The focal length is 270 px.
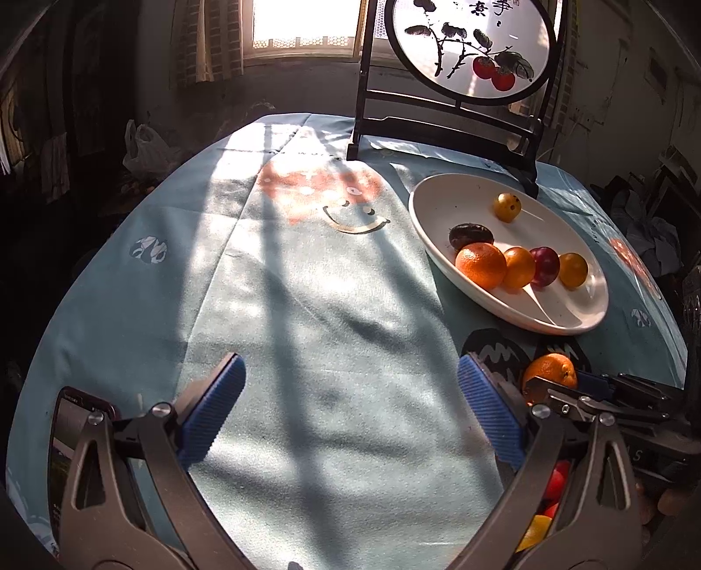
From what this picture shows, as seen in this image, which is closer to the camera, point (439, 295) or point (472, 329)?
point (472, 329)

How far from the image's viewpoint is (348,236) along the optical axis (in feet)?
0.845

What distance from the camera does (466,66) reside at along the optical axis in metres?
0.321

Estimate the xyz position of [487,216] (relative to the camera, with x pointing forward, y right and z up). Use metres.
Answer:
(0.312, 0.178, 0.080)

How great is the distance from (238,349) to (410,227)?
0.670ft

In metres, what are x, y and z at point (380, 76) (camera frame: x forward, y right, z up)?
(0.812, 0.115, 0.763)

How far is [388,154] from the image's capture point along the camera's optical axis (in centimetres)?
41.8

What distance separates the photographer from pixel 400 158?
40.6 cm

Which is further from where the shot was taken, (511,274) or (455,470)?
(511,274)

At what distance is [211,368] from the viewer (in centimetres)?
15.5

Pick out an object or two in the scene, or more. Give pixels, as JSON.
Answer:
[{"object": "phone", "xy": [72, 439]}, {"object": "black stand", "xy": [469, 48]}]

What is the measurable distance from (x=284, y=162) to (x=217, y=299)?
231 millimetres

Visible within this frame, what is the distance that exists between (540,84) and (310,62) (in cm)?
85.4

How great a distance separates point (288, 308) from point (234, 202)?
156 millimetres

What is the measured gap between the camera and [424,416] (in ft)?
0.487

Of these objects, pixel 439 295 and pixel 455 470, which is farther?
pixel 439 295

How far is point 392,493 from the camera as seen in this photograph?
0.374 ft

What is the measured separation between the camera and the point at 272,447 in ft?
0.420
